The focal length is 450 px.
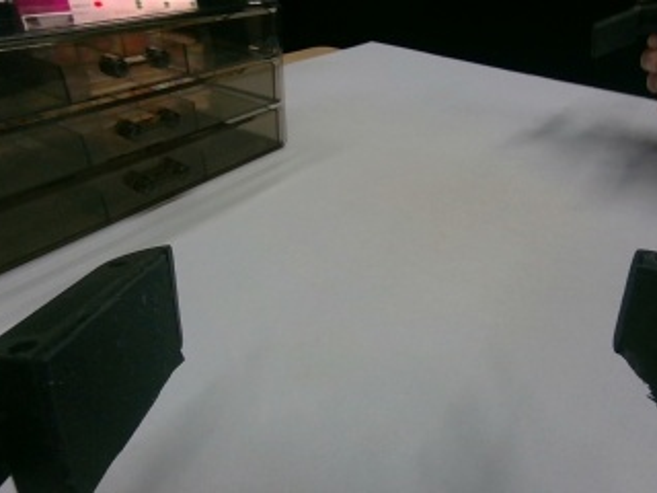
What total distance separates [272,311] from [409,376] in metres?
0.072

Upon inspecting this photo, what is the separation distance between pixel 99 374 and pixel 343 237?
205 millimetres

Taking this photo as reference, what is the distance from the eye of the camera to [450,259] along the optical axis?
9.89 inches

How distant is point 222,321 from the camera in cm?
21.0

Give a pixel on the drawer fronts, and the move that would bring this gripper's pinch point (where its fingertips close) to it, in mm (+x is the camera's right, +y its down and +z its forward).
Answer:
(140, 126), offset (-123, -76, 146)

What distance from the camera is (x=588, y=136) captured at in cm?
41.0

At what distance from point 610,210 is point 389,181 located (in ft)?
0.519

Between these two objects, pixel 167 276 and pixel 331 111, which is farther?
pixel 331 111

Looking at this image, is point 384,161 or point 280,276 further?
point 384,161

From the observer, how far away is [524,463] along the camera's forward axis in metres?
0.158

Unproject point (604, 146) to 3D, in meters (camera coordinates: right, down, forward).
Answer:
(0.253, -0.091, 0.391)

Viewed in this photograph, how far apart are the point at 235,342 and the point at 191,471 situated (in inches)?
2.27

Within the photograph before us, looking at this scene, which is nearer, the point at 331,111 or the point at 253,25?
the point at 253,25

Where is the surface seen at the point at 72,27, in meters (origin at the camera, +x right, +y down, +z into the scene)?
(-0.121, -0.104, 0.218)

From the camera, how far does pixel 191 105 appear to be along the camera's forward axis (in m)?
0.282

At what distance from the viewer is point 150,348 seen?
8.0cm

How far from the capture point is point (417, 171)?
33.9cm

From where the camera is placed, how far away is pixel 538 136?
403 millimetres
